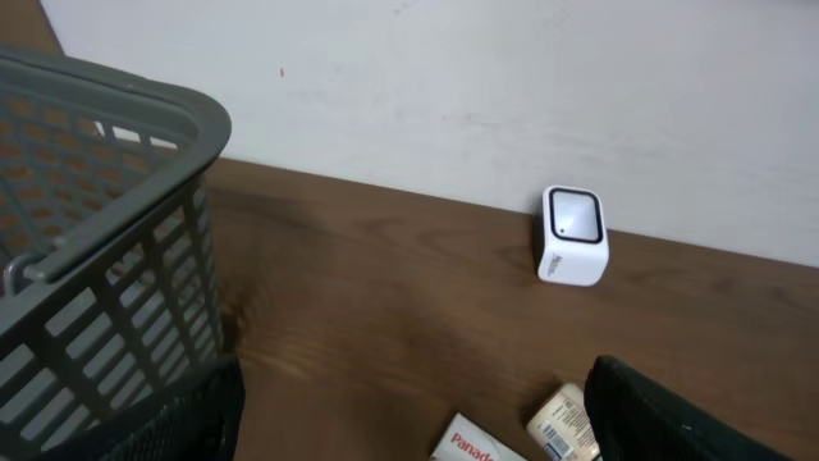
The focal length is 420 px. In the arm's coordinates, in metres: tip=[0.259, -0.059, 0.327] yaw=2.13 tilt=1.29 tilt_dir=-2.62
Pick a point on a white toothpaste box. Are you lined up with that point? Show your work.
White toothpaste box: pixel (467, 443)
Going straight down, the gripper lands: below the image
Gap right in the image ≈ 0.093 m
Gap up in the image ≈ 0.101 m
Image right, in the arm's axes = (cos(yaw), sin(yaw)) = (cos(2.13), sin(2.13)) = (-0.531, 0.848)
Image up, in the arm's axes = (-sin(yaw), cos(yaw)) = (-0.848, -0.531)
Move = gap right × image right + gap up × image up = 0.093 × (-0.531, 0.848) + 0.101 × (-0.848, -0.531) = (-0.135, 0.025) m
Goal = tip + move = (0.259, -0.059) + (-0.135, 0.025) = (0.124, -0.034) m
Length of the move = √((-0.135)² + 0.025²) = 0.137 m
Lined up (within 0.02 m)? 0.137 ≥ 0.02, so no
